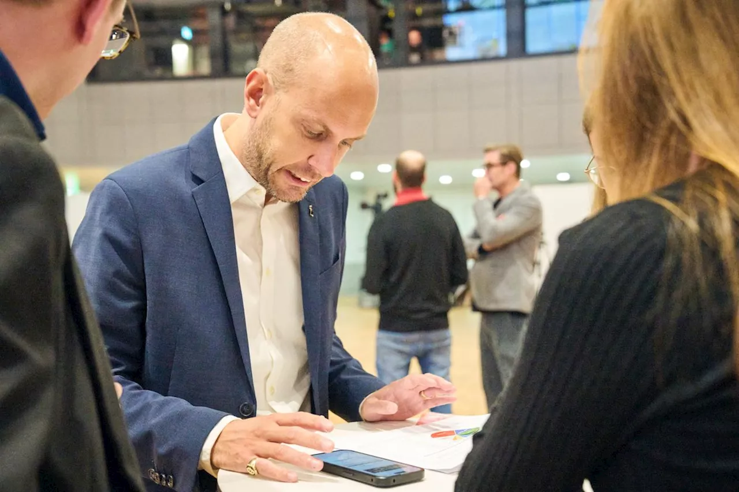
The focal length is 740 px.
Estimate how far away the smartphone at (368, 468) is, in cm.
143.3
